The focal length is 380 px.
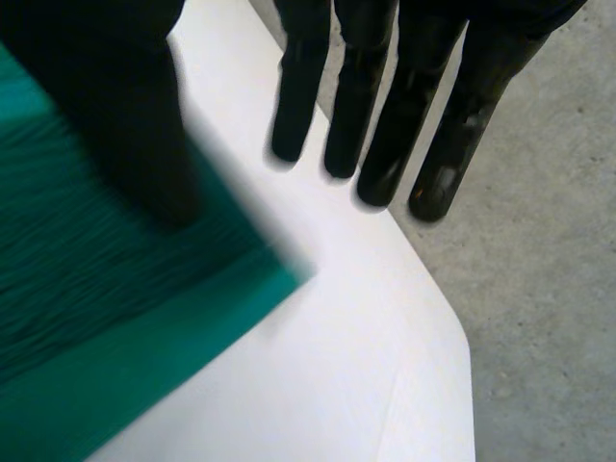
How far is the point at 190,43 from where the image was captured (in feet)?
1.11

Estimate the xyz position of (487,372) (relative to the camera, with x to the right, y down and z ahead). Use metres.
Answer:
(0.268, 0.211, 0.551)

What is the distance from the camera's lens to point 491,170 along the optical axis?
47.4 centimetres

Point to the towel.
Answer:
[96, 318]

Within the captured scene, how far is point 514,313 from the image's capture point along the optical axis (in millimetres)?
513

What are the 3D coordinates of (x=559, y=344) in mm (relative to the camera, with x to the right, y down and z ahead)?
(342, 156, 503)

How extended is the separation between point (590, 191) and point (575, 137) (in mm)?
67

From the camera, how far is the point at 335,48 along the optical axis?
19.58 inches

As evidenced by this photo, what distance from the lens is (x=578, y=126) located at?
428mm

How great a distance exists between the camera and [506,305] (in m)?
0.51

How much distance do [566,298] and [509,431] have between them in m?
0.23

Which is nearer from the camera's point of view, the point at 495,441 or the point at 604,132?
the point at 604,132

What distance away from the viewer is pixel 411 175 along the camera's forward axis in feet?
1.68

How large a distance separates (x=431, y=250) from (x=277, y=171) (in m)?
0.28

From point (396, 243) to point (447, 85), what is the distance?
206 millimetres

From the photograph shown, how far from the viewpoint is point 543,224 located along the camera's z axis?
0.47m
